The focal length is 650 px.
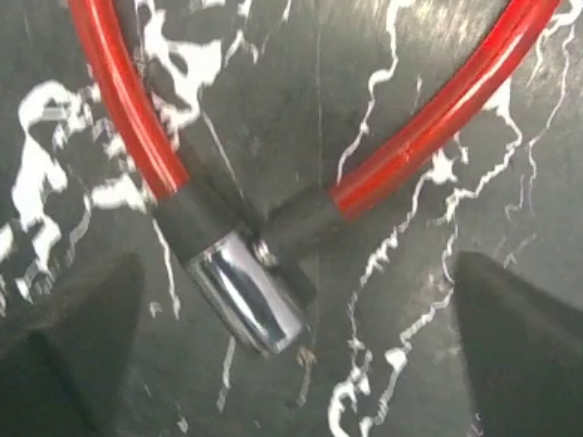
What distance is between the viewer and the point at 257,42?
0.686ft

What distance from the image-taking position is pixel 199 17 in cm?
20.9

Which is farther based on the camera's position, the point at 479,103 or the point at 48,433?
the point at 479,103

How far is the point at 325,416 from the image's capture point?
0.788 ft

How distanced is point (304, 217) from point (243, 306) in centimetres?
3.5

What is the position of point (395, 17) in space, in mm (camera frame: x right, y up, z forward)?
(34, 65, 203)

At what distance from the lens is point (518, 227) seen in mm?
216

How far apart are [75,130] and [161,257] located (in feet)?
0.174

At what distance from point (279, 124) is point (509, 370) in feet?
0.416

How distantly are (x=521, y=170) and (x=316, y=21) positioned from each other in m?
0.083

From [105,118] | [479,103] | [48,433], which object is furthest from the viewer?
[105,118]

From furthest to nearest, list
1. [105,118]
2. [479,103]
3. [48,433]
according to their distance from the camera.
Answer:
1. [105,118]
2. [479,103]
3. [48,433]

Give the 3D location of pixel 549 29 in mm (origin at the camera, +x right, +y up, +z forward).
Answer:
(82, 60, 200)

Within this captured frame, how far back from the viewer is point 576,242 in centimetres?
21.6

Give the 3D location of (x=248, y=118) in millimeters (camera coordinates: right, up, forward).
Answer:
(-14, 34, 216)

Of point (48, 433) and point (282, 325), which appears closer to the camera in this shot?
point (48, 433)

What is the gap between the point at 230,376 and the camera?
0.786 feet

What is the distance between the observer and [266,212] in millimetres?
223

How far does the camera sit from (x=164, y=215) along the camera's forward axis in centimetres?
21.0

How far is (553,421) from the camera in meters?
0.091

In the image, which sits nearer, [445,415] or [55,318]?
[55,318]

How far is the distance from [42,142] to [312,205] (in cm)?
9.6

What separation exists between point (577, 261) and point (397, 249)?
0.061 meters
